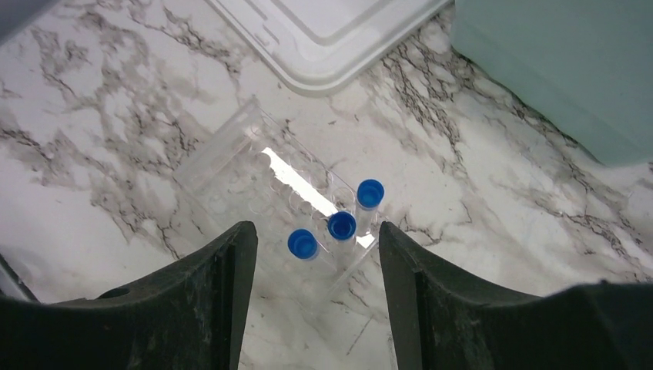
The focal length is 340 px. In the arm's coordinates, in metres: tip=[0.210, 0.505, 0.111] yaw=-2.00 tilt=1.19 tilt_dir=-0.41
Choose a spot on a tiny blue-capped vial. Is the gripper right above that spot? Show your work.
Tiny blue-capped vial: at (303, 242)
Going straight down, the gripper lands at: (327, 254)
Error right in the picture ≈ -0.007 m
Error up in the picture ≈ -0.004 m
Picture right, in the arm's axes = (cos(yaw), sin(yaw)) = (cos(-2.00), sin(-2.00)) = (-0.416, -0.909)
Picture up, in the arm's axes = (-sin(yaw), cos(yaw)) = (0.909, -0.416)
Move = error right × picture right + error up × picture up = -0.007 × (-0.416, -0.909) + (-0.004) × (0.909, -0.416) = (-0.001, 0.008) m
New position = tip + move = (0.210, 0.505) + (-0.001, 0.008) = (0.209, 0.513) m
Length of the move = √((-0.001)² + 0.008²) = 0.008 m
Lined up (within 0.02 m)? 0.008 < 0.02, so yes
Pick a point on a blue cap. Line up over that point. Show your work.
Blue cap: at (341, 221)
Going straight down, the gripper lands at: (327, 254)
Error right in the picture ≈ 0.011 m
Error up in the picture ≈ 0.005 m
Picture right, in the arm's axes = (cos(yaw), sin(yaw)) = (cos(-2.00), sin(-2.00)) = (-0.416, -0.909)
Picture up, in the arm's axes = (-sin(yaw), cos(yaw)) = (0.909, -0.416)
Move = error right × picture right + error up × picture up = 0.011 × (-0.416, -0.909) + 0.005 × (0.909, -0.416) = (0.000, -0.012) m
New position = tip + move = (0.210, 0.505) + (0.000, -0.012) = (0.210, 0.493) m
Length of the move = √(0.000² + (-0.012)²) = 0.012 m
Lined up before moving (within 0.02 m)? 0.012 < 0.02, so yes
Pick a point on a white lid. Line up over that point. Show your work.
White lid: at (318, 40)
Going straight down, the gripper lands at: (327, 254)
Error right in the picture ≈ -0.005 m
Error up in the picture ≈ 0.167 m
Picture right, in the arm's axes = (cos(yaw), sin(yaw)) = (cos(-2.00), sin(-2.00)) = (-0.416, -0.909)
Picture up, in the arm's axes = (-sin(yaw), cos(yaw)) = (0.909, -0.416)
Move = error right × picture right + error up × picture up = -0.005 × (-0.416, -0.909) + 0.167 × (0.909, -0.416) = (0.154, -0.065) m
New position = tip + move = (0.210, 0.505) + (0.154, -0.065) = (0.364, 0.440) m
Length of the move = √(0.154² + (-0.065)²) = 0.167 m
Lined up before moving (within 0.02 m)? 0.167 ≥ 0.02, so no
